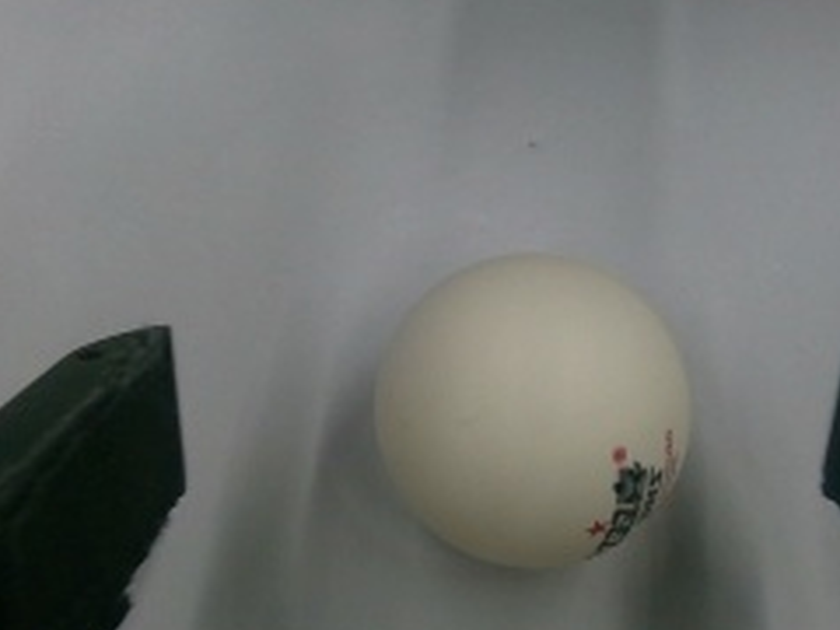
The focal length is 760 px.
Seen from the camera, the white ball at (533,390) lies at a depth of 85 mm.
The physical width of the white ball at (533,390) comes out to 38 mm.
